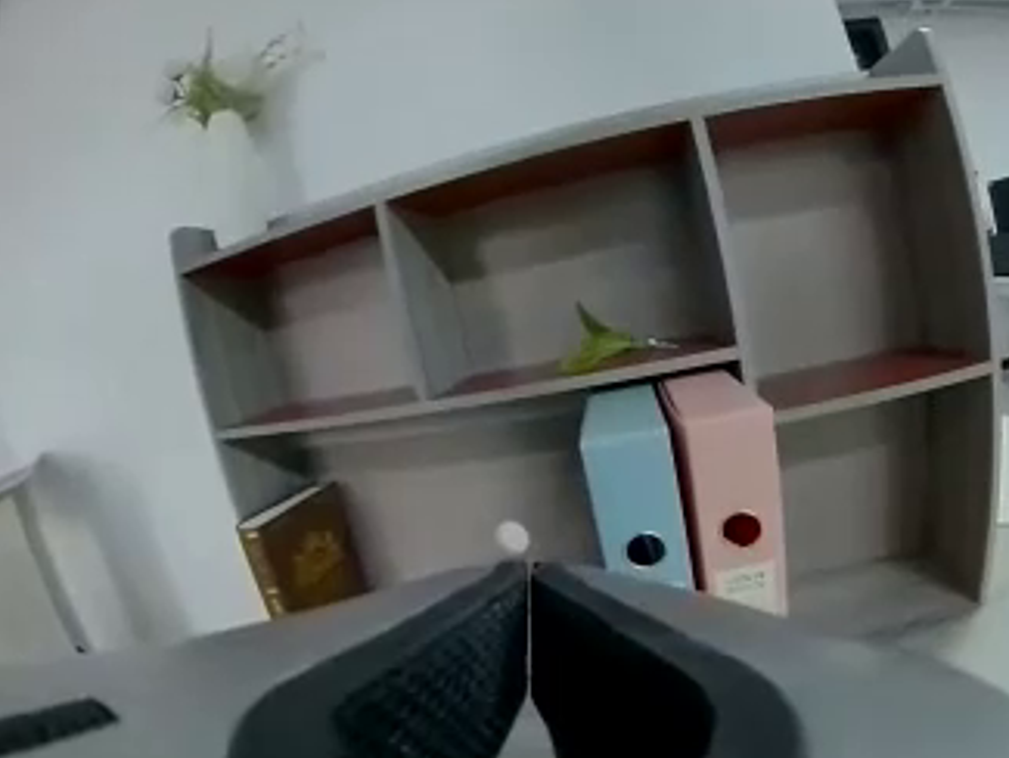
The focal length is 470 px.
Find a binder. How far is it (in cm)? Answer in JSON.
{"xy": [625, 436], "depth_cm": 30.1}
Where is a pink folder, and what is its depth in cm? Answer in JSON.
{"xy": [721, 427], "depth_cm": 28.8}
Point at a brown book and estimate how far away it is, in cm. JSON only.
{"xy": [299, 554], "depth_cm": 55.4}
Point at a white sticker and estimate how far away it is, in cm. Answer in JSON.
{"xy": [749, 585], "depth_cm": 29.5}
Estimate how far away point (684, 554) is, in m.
0.30
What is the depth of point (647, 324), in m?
0.55
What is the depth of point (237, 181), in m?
0.55
